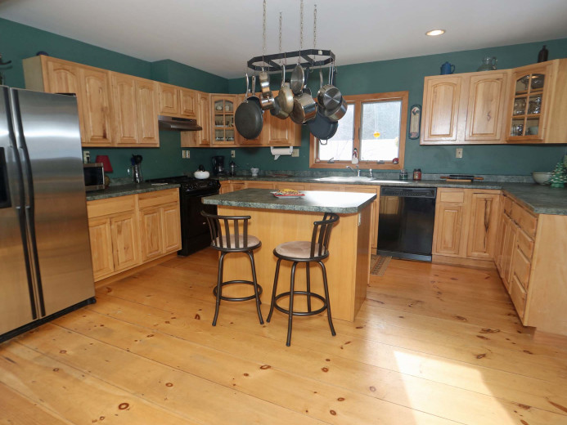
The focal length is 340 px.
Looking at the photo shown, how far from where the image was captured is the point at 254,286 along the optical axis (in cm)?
258

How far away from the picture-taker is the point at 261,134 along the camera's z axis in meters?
5.16

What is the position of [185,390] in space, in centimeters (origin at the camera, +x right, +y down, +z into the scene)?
(-56, 101, 188)

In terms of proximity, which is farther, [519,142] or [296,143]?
[296,143]

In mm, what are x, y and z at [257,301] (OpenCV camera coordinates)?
(-208, 701, 2616)

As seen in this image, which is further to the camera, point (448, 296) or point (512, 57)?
point (512, 57)

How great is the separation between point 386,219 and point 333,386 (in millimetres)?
2681

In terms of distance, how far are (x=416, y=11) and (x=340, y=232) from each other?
2.11 meters

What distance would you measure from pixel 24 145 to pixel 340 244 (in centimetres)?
241

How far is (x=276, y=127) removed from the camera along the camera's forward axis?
16.6 feet

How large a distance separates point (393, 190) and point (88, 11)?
3.64 meters

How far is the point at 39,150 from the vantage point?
2400 mm

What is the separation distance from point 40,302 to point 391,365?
258cm

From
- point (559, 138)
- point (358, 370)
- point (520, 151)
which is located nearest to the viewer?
point (358, 370)

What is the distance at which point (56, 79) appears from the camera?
3009mm

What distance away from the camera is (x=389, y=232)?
169 inches

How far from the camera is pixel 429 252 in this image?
417 centimetres

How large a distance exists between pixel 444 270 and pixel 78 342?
3664 mm

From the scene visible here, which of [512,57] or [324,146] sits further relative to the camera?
[324,146]

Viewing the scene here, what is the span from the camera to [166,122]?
166 inches

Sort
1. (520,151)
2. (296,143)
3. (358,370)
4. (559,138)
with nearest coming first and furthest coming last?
1. (358,370)
2. (559,138)
3. (520,151)
4. (296,143)

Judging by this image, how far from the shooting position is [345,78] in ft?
16.0

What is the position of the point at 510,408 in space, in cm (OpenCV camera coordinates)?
(118, 102, 180)
